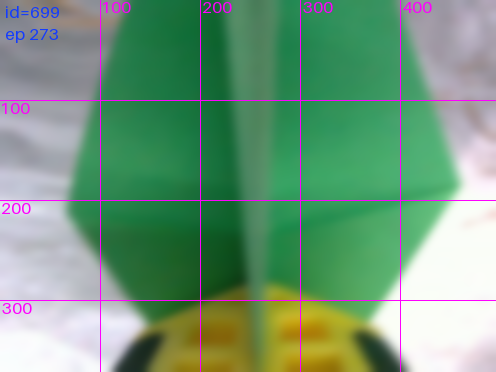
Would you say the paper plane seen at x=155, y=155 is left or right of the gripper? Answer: left
